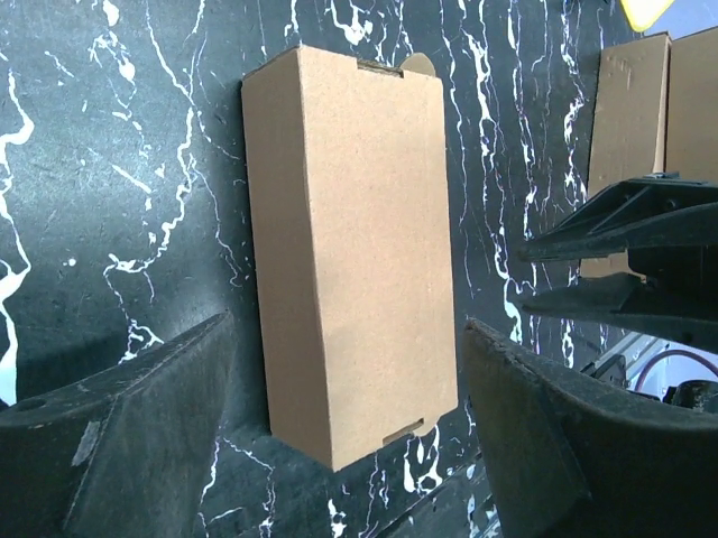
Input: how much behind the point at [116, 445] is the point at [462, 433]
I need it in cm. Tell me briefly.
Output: I'd say 26.9 cm.
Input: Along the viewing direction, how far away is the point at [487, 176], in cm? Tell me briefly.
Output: It's roughly 35.2 cm from the lens.
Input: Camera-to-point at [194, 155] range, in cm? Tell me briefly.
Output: Maybe 20.0 cm.
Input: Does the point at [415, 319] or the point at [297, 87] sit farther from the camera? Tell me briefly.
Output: My answer is the point at [415, 319].
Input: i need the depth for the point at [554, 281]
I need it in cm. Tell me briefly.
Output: 43.6 cm.
